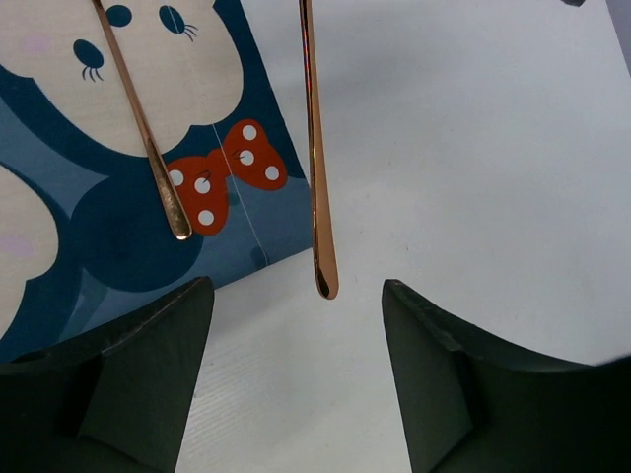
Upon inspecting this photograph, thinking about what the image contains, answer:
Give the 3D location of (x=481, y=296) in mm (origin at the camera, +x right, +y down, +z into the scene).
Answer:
(145, 45, 327)

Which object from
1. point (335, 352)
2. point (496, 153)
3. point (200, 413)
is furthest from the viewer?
point (496, 153)

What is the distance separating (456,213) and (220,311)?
211 millimetres

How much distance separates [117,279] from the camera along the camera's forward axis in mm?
213

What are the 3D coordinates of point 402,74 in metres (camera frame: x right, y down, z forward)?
(0.075, -0.139, 0.316)

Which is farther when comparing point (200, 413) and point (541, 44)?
point (541, 44)

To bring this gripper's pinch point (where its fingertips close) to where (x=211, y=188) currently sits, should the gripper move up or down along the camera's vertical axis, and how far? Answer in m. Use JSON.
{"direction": "up", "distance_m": 0.051}

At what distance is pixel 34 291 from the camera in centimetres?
19.6

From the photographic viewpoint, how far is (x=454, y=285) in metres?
0.32

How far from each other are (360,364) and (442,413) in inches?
7.64

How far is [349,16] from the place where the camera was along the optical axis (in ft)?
0.98

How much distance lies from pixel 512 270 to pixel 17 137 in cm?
37.5

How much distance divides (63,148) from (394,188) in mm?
221

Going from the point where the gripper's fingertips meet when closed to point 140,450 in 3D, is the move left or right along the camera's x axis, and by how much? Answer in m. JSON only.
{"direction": "left", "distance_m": 0.035}

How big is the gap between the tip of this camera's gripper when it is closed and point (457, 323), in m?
0.07

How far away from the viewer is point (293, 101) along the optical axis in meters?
0.27

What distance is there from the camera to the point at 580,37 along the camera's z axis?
0.43 meters

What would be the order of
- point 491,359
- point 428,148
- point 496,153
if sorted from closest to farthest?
point 491,359
point 428,148
point 496,153

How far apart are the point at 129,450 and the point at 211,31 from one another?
9.82 inches

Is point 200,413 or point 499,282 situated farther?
point 499,282

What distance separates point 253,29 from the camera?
0.867 ft

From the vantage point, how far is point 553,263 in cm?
37.1

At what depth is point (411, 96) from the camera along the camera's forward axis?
12.50 inches

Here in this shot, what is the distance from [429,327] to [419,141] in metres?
0.25

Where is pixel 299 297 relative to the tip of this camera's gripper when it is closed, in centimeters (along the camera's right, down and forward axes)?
(-0.3, 1.9, 11.0)

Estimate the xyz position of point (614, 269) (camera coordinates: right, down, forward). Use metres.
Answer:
(0.327, 0.029, 0.411)

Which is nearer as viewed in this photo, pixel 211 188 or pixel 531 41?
pixel 211 188
